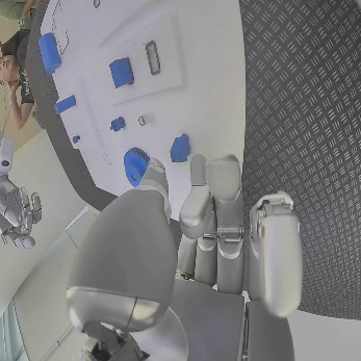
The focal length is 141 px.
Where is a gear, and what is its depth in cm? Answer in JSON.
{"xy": [134, 164], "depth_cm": 19.3}
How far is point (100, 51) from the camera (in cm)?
12.2
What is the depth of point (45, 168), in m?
1.086
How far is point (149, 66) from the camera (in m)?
0.107
